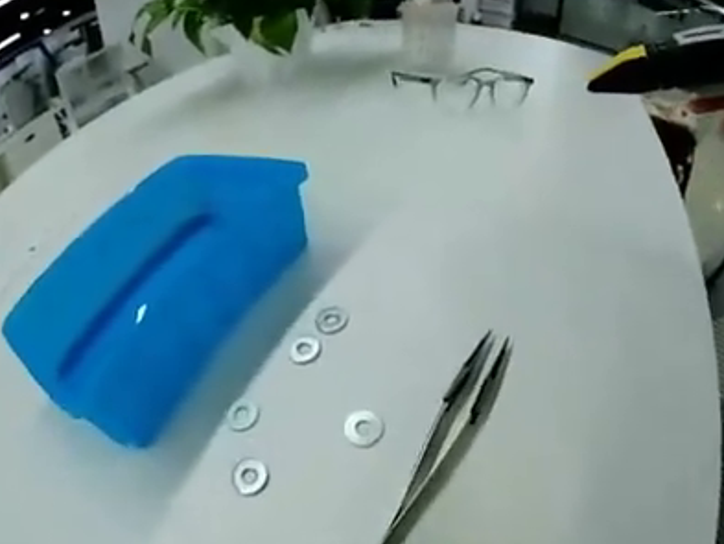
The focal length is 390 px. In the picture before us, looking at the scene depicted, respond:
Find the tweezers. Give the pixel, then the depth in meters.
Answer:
[452, 419], 0.148 meters

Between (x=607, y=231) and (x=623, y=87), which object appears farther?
(x=607, y=231)

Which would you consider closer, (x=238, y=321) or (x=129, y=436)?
(x=129, y=436)

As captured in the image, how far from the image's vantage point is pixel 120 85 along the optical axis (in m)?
2.114

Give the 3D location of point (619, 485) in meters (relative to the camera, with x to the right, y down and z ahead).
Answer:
(0.106, 0.082, 0.116)

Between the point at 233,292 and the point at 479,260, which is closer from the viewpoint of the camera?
the point at 233,292

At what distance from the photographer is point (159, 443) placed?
0.492 ft

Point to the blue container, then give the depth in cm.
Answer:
(137, 371), 13.7 cm

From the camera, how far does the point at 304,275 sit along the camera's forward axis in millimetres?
220

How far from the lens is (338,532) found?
118mm

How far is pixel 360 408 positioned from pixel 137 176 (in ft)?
1.246

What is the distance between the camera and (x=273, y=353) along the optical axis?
18.2 cm

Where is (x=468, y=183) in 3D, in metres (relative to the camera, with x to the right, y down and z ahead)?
(0.079, -0.070, 0.286)

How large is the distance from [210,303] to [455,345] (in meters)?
0.117

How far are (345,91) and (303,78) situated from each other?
0.141 m

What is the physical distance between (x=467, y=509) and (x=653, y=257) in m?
0.220

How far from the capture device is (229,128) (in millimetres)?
436

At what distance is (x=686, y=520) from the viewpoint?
0.315ft

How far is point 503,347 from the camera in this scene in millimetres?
173
